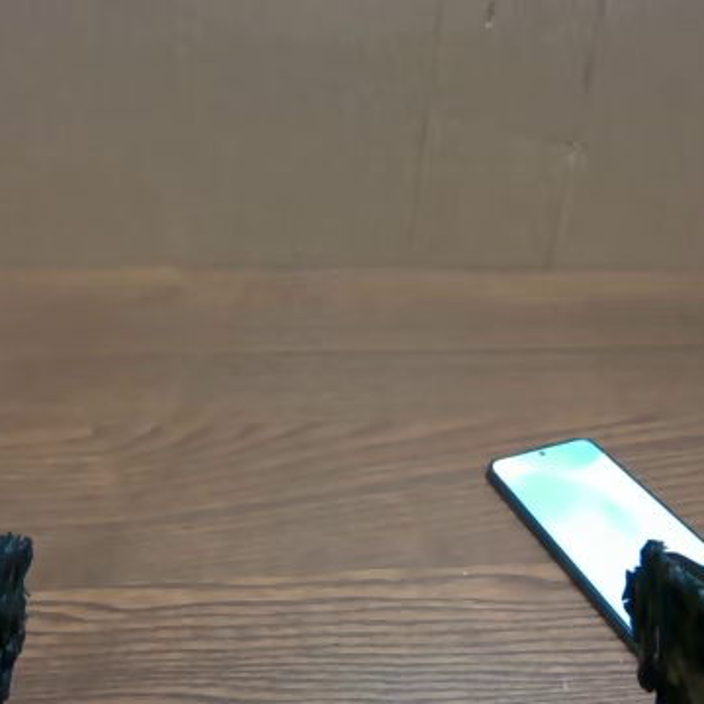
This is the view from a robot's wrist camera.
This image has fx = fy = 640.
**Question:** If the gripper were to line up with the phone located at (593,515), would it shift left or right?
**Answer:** right

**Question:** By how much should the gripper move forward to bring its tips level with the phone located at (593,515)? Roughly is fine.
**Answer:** around 8 in

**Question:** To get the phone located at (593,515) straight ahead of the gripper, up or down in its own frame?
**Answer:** down

